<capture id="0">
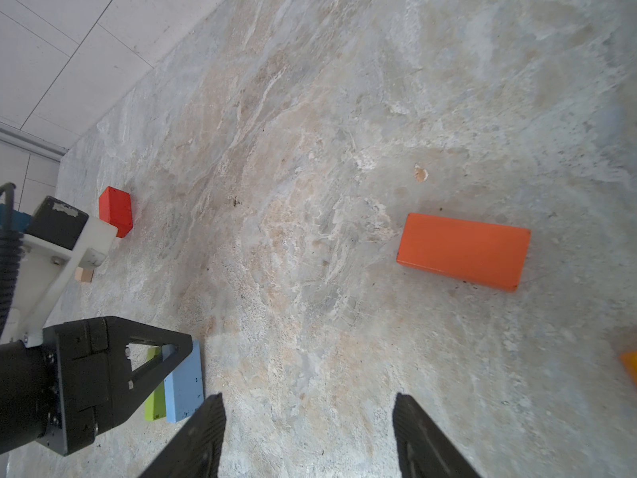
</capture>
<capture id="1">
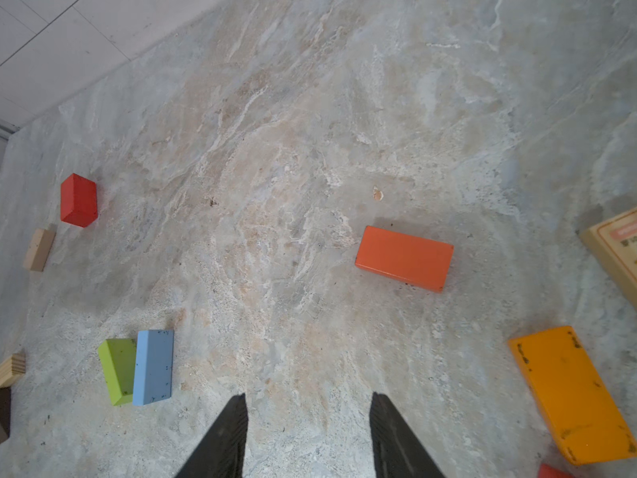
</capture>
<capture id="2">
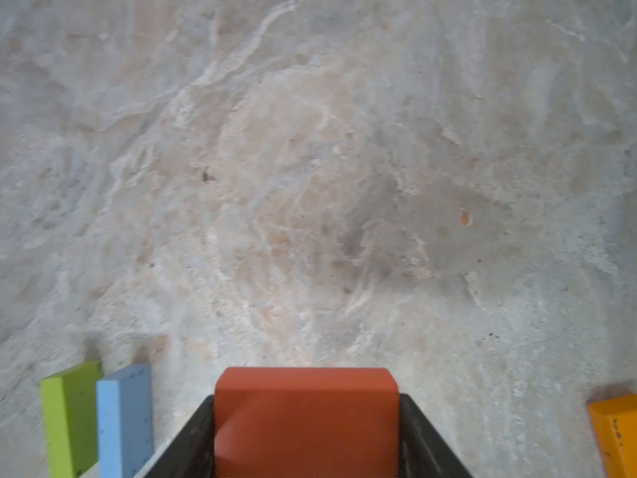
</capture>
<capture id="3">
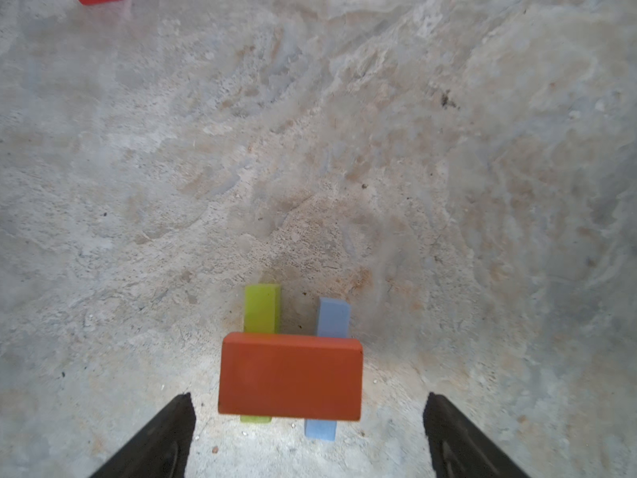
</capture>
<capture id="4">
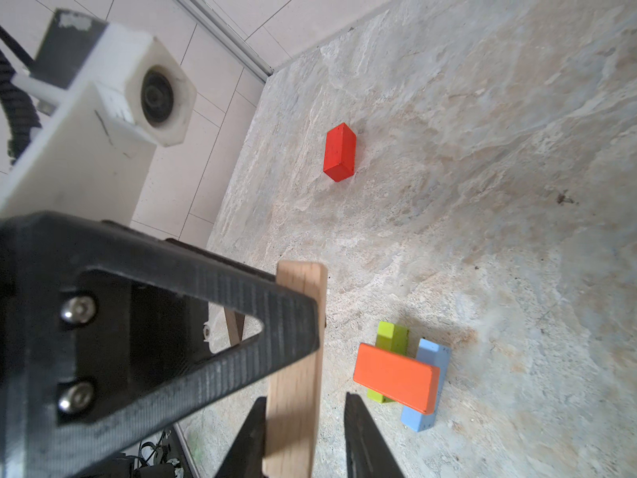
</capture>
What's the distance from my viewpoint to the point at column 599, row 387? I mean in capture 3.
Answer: 15.5 centimetres.
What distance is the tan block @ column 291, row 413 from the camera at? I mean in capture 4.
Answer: 7.6 centimetres.
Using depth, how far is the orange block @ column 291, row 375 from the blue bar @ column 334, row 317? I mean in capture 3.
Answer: 3.2 centimetres.
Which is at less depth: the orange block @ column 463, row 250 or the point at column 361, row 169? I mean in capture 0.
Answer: The orange block @ column 463, row 250.
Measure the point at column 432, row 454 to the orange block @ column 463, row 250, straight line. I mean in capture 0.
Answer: 10.9 centimetres.
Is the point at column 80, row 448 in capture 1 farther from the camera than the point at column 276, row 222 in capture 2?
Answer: Yes.
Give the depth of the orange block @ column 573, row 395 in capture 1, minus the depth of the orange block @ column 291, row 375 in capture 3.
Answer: 3.1 centimetres.
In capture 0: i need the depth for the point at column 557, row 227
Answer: 14.3 centimetres.
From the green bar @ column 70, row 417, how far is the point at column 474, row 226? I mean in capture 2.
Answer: 27.8 centimetres.
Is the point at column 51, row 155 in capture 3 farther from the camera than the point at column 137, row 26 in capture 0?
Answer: No.
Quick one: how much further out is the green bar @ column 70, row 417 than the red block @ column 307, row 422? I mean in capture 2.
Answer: 7.6 centimetres.
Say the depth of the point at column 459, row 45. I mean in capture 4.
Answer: 31.3 centimetres.
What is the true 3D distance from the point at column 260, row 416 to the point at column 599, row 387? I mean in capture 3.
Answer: 19.2 centimetres.
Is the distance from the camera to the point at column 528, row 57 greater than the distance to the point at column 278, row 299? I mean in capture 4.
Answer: Yes.
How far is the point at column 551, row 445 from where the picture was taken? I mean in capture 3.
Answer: 15.1 centimetres.
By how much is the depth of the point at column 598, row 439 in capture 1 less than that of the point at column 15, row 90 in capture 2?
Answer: 7.5 centimetres.
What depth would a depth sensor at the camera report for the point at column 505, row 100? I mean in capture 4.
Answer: 25.8 centimetres.
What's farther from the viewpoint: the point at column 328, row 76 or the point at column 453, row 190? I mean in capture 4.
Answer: The point at column 328, row 76.
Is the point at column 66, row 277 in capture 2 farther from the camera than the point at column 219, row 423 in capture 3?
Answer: Yes.
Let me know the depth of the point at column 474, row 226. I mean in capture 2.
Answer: 17.7 centimetres.
